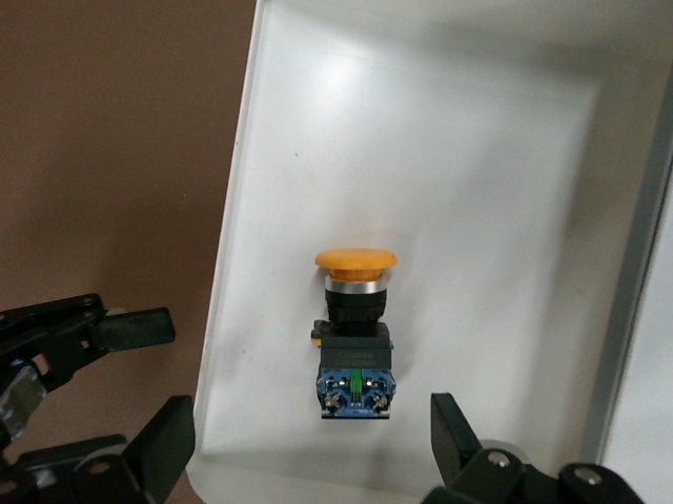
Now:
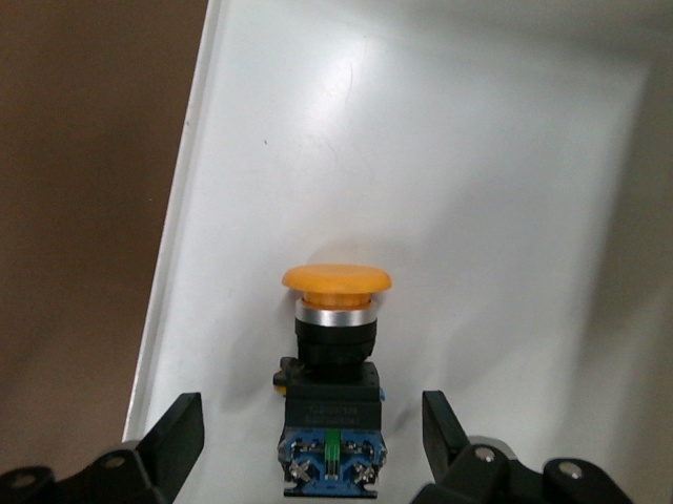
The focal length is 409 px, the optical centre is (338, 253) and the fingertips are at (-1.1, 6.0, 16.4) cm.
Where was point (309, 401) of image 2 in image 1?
[338, 349]
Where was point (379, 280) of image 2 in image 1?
[387, 259]
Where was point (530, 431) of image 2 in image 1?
[507, 370]
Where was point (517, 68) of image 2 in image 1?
[495, 87]
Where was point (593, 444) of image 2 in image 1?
[559, 373]
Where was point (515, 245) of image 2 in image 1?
[496, 225]
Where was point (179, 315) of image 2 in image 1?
[234, 291]
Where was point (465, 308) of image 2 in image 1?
[456, 276]
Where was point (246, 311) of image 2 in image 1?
[286, 284]
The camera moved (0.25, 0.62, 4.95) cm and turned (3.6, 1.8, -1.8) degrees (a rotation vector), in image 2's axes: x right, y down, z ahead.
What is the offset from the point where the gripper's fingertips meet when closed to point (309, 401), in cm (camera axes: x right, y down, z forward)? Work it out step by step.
In image 1: (338, 349)
Lens distortion: small
Without the rotation = (338, 349) rotated by (-3.6, -1.8, 1.8) degrees = (322, 376)
Shift in y = 376 - 401 = -25 px
Pixels from centre = 376 - 253 = 123 px
Depth = (focal length * move down - pixels from centre * move ahead) / shift = (409 * 0.62 - 123 * 4.95) / (-25) = (253.58 - 608.85) / (-25) = -355.27 / (-25) = 14.2 cm
Right of the camera = (x - centre x) * depth / focal length = (309 - 338) * 14.2 / 409 = -1.0 cm
Down from the camera = (y - centre y) * depth / focal length = (401 - 253) * 14.2 / 409 = 5.1 cm
From the fingertips = (right, down, depth) - fingertips = (-1.0, 5.1, 14.2) - (-1.1, 6.0, 16.4) = (0.1, -0.9, -2.2) cm
Between the fingers? maybe
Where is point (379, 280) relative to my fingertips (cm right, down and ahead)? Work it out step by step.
In image 1: (387, 259)
Lens distortion: small
Without the rotation = (387, 259) rotated by (-3.6, -1.8, 1.8) degrees = (374, 286)
Shift in y = 286 - 280 = 6 px, too small to triangulate
Estimated depth ~ 14.7 cm
Right of the camera = (x - centre x) * depth / focal length = (379 - 338) * 14.7 / 409 = 1.5 cm
Down from the camera = (y - centre y) * depth / focal length = (280 - 253) * 14.7 / 409 = 1.0 cm
From the fingertips = (right, down, depth) - fingertips = (1.5, 1.0, 14.7) - (-1.1, 6.0, 16.4) = (2.6, -5.0, -1.7) cm
Between the fingers? no
